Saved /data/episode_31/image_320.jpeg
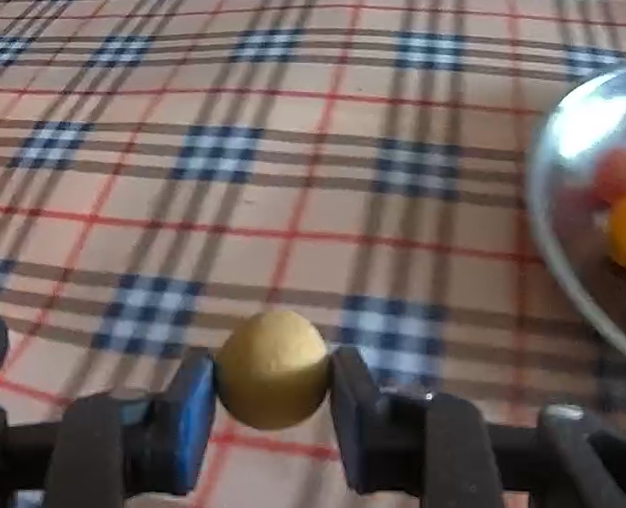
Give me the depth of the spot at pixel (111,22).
Somewhere near 45.6 cm.
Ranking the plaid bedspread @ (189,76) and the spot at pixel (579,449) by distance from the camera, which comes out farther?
The plaid bedspread @ (189,76) is more distant.
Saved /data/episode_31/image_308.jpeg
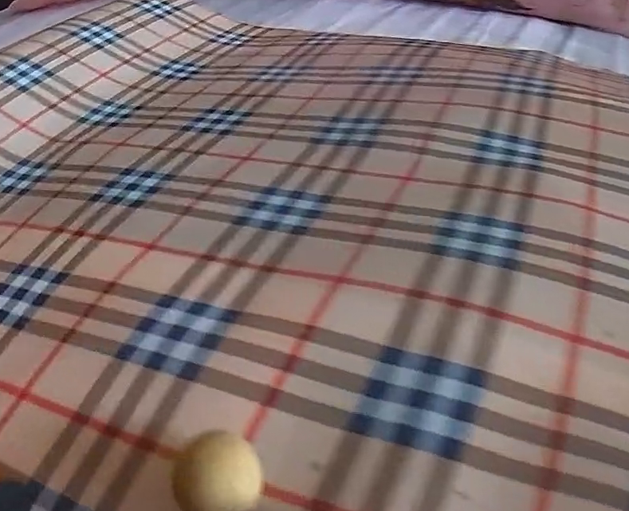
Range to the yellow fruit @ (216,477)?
16.0 cm, roughly.
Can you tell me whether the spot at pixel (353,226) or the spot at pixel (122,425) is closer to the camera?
The spot at pixel (122,425) is the nearer one.
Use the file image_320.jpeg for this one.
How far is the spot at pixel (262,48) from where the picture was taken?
About 39.7 cm from the camera.
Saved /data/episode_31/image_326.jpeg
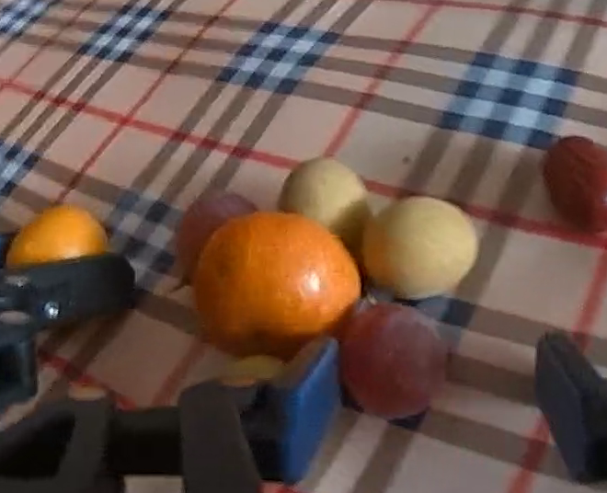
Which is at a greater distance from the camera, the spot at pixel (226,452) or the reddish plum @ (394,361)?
The reddish plum @ (394,361).
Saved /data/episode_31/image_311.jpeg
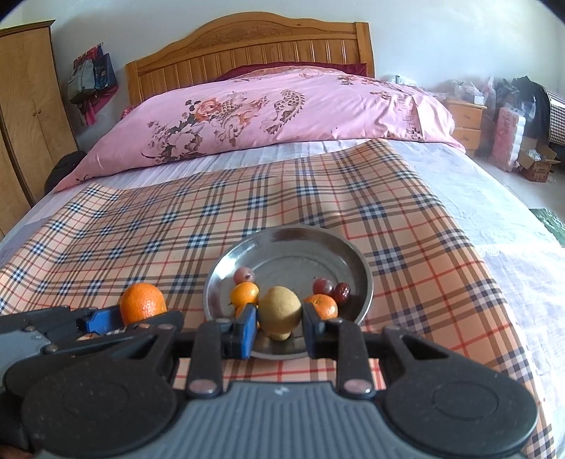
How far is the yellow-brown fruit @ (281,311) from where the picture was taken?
Roughly 13.3 cm.
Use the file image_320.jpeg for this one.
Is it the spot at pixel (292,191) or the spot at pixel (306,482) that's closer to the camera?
That would be the spot at pixel (306,482).
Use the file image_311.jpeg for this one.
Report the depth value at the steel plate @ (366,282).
Around 30.3 cm.
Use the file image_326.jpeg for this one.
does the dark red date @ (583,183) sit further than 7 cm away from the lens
yes
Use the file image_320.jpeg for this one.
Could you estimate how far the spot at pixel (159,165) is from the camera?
Roughly 33.6 cm.
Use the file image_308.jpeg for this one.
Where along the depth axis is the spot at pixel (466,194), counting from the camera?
It's 30.6 cm away.
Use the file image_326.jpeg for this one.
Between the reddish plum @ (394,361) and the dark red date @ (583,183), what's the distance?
Roughly 7.3 cm.
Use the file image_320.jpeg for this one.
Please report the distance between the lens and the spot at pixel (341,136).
Somewhere near 33.8 cm.
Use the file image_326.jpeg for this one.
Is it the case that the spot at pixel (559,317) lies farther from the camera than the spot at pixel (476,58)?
no
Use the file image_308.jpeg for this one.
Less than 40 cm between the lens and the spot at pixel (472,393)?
yes
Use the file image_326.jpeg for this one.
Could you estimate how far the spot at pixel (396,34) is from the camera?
I'd say 26.4 cm.
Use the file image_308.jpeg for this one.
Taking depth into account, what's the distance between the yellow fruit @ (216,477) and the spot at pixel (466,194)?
roughly 20.5 cm
